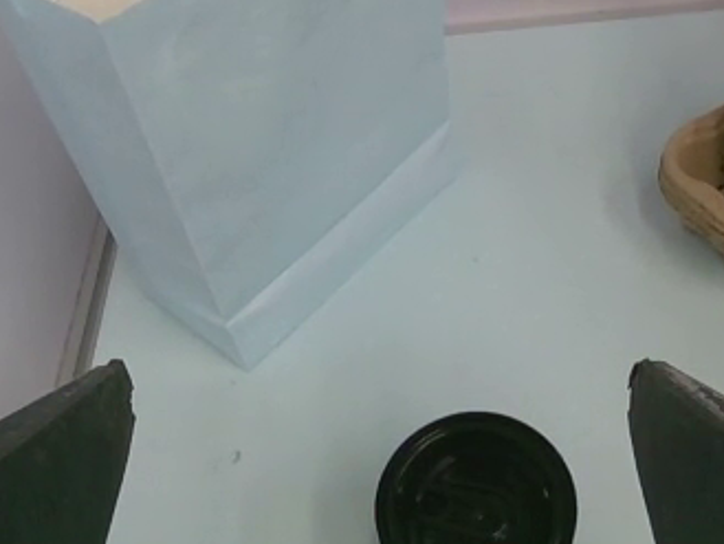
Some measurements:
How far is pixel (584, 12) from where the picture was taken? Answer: 73.0 centimetres
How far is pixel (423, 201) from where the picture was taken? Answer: 60.0 centimetres
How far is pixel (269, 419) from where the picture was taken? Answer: 51.9 centimetres
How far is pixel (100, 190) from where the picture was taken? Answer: 47.2 centimetres
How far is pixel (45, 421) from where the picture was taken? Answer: 11.6 centimetres
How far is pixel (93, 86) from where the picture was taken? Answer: 37.6 centimetres
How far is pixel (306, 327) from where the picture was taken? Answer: 55.7 centimetres
